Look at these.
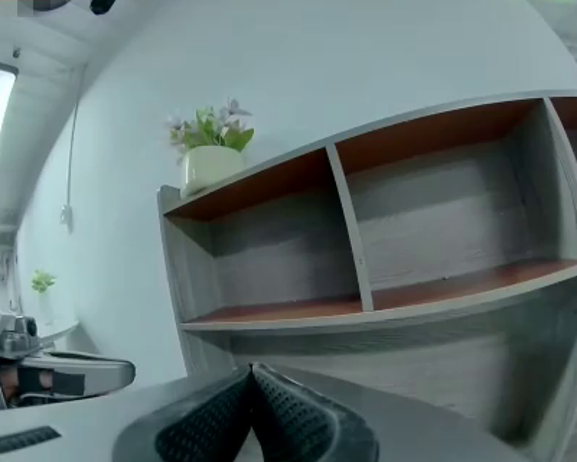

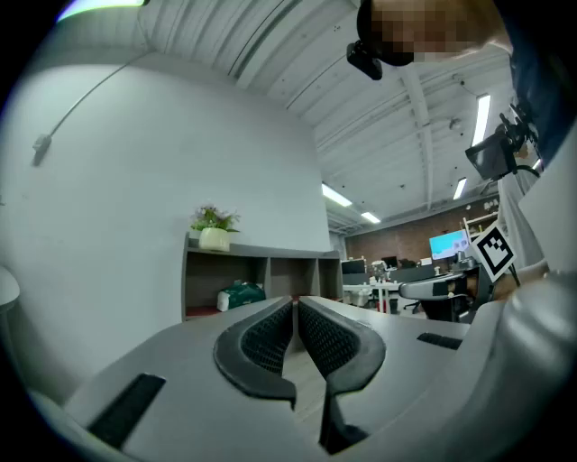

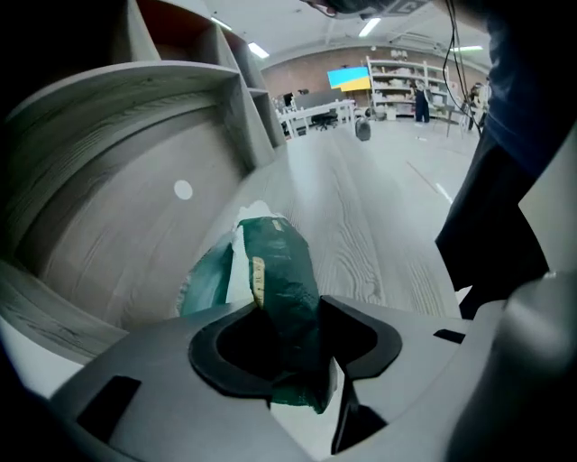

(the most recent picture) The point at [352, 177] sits 28.5 cm from the camera.
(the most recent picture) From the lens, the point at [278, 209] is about 28.7 cm away.
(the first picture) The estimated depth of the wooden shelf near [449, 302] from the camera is 20.7 cm.
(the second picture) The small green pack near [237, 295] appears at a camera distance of 42.3 cm.
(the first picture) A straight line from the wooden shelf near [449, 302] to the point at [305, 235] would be 25.4 cm long.
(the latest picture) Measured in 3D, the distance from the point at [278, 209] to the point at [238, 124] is 38.1 cm.
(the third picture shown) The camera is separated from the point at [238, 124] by 39.4 cm.
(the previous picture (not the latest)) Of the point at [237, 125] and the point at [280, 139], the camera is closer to the point at [237, 125].
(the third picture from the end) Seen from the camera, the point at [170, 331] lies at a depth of 51.1 cm.
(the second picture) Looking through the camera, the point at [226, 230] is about 50.8 cm away.
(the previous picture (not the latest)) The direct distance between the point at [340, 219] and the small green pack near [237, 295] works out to 401.0 cm.
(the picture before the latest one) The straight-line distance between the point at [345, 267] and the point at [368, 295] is 120.6 cm.
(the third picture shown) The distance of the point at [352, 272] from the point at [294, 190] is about 22.8 cm.
